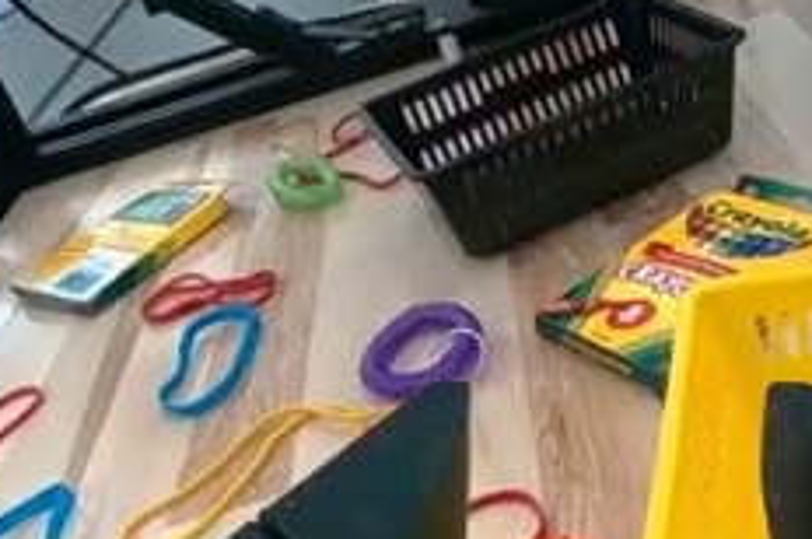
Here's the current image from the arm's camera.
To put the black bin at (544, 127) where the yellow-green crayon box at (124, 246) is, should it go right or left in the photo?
left
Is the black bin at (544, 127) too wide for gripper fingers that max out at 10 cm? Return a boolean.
true
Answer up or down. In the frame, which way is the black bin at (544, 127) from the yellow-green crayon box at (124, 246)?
up
